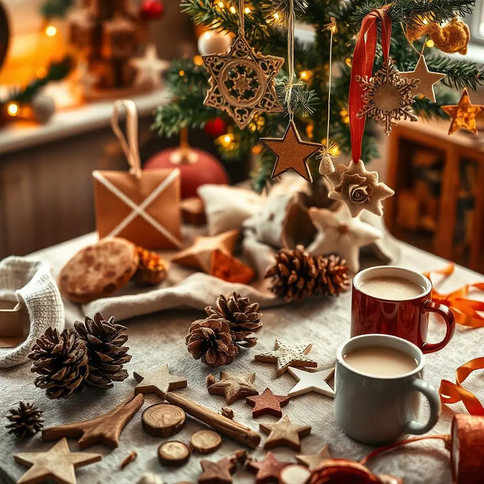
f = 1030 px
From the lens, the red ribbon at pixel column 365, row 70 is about 119.5cm away.
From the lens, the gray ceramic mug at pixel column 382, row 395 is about 110.4cm away.
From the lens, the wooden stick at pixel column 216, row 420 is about 116.3cm away.
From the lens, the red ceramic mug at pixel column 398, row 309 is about 121.1cm away.
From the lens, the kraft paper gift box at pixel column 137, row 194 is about 153.4cm away.
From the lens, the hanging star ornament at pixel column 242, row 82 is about 127.0cm away.
